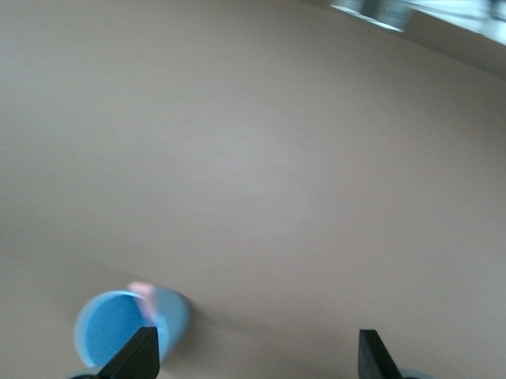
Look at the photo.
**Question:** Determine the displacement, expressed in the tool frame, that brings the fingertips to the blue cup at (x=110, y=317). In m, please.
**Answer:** Move the gripper 0.166 m left, 0.069 m down and 0.180 m forward.

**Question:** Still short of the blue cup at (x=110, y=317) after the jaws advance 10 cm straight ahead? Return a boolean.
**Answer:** True

